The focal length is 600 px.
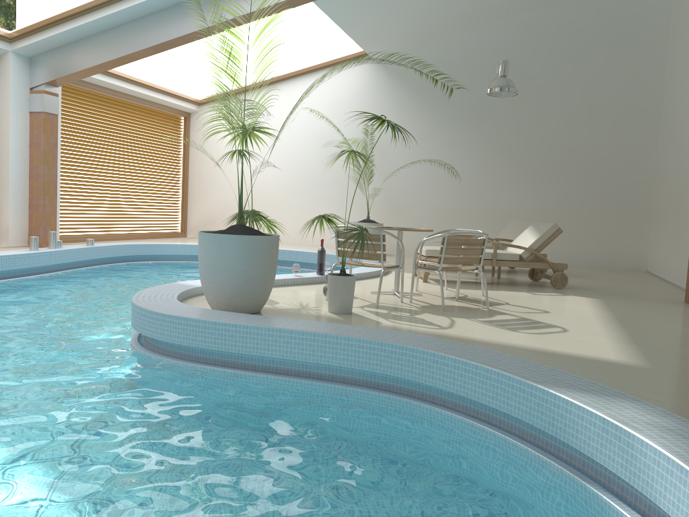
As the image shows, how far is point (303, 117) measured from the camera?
1348cm

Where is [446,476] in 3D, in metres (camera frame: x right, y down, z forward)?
(0.45, 0.95, 2.62)

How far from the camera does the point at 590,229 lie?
11.7m

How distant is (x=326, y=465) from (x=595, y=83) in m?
11.0

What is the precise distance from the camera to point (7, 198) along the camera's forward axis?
9.45m

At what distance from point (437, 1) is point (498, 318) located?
7.12 m

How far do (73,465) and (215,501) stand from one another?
2.31 feet

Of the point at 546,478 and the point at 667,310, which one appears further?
the point at 667,310

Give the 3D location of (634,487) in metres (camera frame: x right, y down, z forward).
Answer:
(1.12, 0.88, 2.30)

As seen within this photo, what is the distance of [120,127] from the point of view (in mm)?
12482

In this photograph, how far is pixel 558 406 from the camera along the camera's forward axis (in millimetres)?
2778

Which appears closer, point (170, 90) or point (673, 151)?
point (673, 151)

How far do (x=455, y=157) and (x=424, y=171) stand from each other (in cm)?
69

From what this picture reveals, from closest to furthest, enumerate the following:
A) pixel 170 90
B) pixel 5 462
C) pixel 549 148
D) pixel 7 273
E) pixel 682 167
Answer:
pixel 5 462
pixel 7 273
pixel 682 167
pixel 549 148
pixel 170 90

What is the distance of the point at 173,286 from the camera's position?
561 cm

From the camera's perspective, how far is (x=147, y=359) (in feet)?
14.0

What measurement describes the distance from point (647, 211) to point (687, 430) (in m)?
10.2

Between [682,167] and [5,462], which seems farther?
[682,167]

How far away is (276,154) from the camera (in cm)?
1375

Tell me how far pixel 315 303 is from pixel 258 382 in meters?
1.77

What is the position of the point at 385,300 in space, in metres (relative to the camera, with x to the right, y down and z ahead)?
(0.41, 0.42, 5.97)

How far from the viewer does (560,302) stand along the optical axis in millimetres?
6494

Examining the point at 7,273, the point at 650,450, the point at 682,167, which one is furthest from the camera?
the point at 682,167
